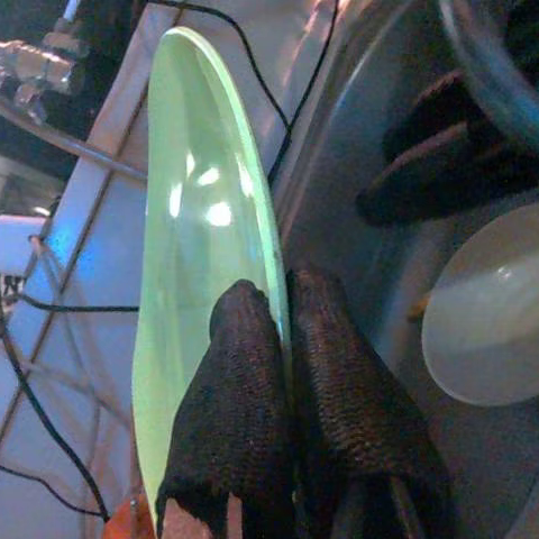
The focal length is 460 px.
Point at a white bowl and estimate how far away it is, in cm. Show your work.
Pixel: (511, 308)
Opposite edges: (509, 212), (509, 402)
Size in pixels = 402 − 212 = 190 px
Real size ≈ 15.6 cm
Depth = focal length × real size ÷ size in pixels = 460 × 15.6 ÷ 190 = 37.8 cm
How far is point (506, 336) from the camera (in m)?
0.391
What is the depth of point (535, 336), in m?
0.379
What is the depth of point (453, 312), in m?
0.426
